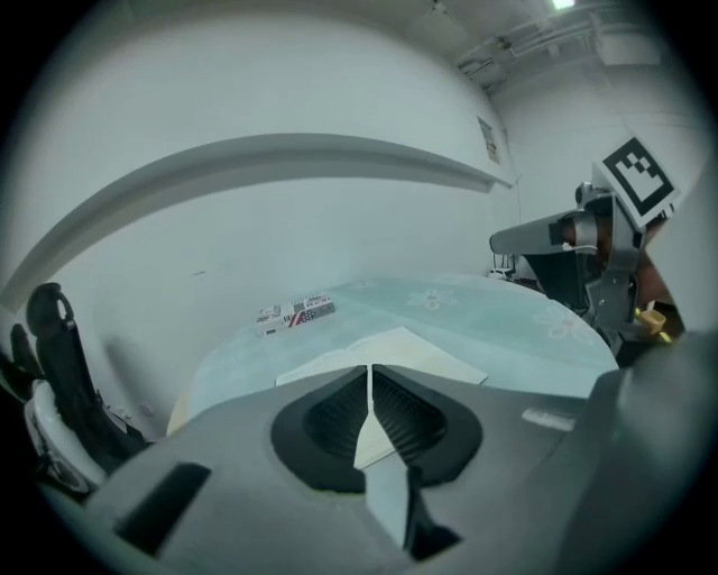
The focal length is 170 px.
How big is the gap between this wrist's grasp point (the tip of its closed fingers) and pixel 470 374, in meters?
0.209

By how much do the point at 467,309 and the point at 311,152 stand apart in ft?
3.299

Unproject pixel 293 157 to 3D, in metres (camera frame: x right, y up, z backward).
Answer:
(-0.354, 0.654, -0.710)

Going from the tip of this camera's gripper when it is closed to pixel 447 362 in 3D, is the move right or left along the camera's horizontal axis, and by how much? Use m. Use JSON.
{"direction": "right", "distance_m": 0.135}

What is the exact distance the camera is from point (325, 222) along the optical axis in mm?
850

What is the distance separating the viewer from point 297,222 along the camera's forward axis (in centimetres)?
78.3

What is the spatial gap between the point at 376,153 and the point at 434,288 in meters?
0.904

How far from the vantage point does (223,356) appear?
37.3 centimetres

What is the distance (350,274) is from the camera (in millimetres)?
962

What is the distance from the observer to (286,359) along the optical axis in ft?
1.113

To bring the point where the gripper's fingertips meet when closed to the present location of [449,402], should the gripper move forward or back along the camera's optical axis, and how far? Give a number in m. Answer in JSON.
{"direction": "back", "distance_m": 0.050}

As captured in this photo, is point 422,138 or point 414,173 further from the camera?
point 414,173

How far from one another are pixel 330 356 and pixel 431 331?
222 mm

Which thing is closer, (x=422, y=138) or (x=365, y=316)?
(x=365, y=316)

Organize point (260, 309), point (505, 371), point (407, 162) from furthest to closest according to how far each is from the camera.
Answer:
point (407, 162)
point (260, 309)
point (505, 371)

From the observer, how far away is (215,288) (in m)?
0.638

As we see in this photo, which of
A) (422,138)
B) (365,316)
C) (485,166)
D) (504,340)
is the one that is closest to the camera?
(504,340)

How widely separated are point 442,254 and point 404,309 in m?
1.073

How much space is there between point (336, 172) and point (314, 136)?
0.770ft

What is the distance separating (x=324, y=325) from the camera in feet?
1.560

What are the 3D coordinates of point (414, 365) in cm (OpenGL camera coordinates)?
(8.7, -13.5, -26.4)

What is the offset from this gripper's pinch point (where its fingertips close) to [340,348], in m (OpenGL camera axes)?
(-0.056, -0.084, -0.244)

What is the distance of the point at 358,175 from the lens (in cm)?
89.3

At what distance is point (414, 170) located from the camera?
1.082m

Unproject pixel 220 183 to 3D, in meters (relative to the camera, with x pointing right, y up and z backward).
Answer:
(-0.656, 0.471, -0.574)

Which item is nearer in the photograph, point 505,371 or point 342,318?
point 505,371

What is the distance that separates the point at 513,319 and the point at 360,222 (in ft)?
2.796
